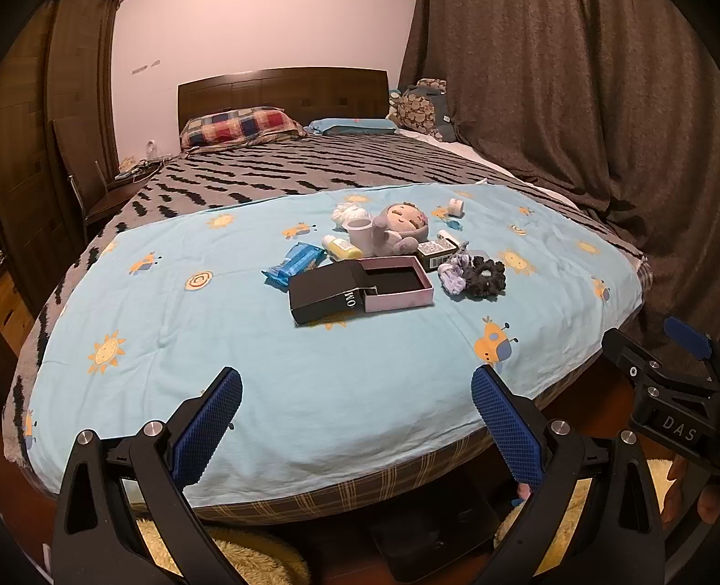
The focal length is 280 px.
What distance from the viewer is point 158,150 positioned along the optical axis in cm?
136.8

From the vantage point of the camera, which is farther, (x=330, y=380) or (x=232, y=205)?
(x=232, y=205)

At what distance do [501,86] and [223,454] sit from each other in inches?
64.26

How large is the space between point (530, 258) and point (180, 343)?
1.657 ft

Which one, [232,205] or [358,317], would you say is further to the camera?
[232,205]

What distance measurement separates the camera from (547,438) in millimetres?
61

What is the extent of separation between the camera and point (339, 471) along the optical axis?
200 mm

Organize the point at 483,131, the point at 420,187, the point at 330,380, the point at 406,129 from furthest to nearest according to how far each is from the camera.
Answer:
1. the point at 406,129
2. the point at 483,131
3. the point at 420,187
4. the point at 330,380

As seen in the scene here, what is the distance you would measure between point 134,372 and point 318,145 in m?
1.237

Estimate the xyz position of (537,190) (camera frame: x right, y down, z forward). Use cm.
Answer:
(65.6, -37.6, 84.1)

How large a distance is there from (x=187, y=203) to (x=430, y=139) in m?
1.465

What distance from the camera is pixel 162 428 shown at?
61 mm

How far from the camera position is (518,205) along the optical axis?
649mm

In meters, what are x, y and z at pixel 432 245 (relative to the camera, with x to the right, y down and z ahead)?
(0.101, -0.065, 0.381)

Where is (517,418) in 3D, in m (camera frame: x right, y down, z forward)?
(0.050, 0.040, 0.073)

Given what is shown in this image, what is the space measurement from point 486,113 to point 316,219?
4.140 ft

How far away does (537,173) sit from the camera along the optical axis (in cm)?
101.3

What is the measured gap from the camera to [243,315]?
0.971 ft

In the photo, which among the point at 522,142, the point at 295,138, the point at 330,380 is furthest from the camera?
the point at 295,138

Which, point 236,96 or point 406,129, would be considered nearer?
point 236,96

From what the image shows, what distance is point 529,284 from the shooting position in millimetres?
343

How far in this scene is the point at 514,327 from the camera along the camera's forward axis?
284mm

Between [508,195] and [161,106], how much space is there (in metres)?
2.065
